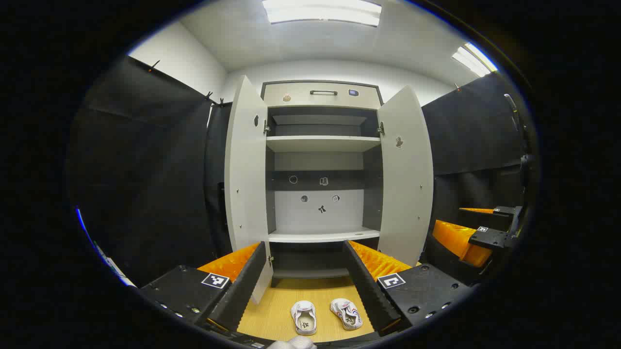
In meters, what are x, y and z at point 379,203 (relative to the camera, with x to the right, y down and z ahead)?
(0.293, 0.129, 0.591)

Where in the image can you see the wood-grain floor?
(276, 309)

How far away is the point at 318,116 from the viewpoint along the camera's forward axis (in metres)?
0.667

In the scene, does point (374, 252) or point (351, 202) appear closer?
point (374, 252)

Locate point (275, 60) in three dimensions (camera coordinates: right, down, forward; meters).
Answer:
(-0.415, -1.629, 1.369)

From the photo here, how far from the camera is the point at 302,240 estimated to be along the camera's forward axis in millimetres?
524

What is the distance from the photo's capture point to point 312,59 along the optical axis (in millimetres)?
1388

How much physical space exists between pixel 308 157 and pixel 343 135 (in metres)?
0.232

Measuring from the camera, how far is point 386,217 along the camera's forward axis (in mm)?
490

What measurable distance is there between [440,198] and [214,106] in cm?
184.8

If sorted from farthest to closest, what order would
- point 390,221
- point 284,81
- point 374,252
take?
point 284,81, point 390,221, point 374,252

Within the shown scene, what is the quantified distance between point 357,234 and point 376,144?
0.427 metres

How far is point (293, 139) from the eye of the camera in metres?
0.544

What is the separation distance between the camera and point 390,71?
54.95 inches

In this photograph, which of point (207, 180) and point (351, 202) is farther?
point (207, 180)

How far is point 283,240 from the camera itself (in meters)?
0.522

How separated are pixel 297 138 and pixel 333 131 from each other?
0.328 metres

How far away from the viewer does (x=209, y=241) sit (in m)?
0.841
